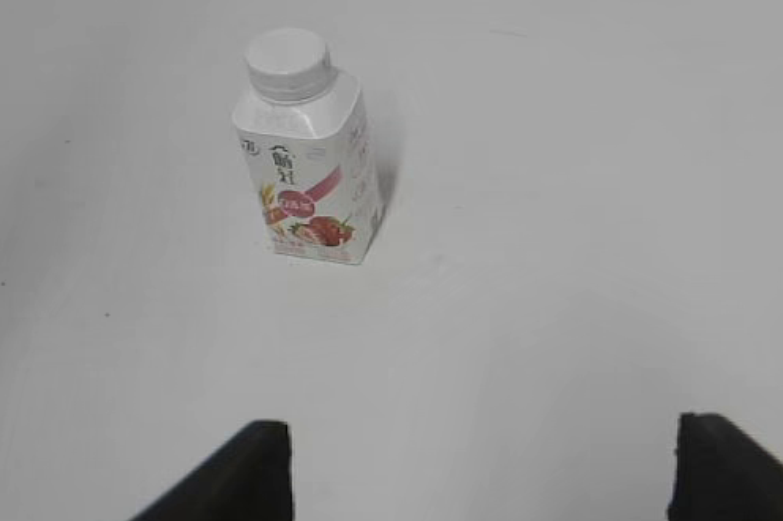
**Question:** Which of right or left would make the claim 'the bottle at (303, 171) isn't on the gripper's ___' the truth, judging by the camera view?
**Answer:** right

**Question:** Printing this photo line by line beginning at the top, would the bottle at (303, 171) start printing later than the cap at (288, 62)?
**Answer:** yes

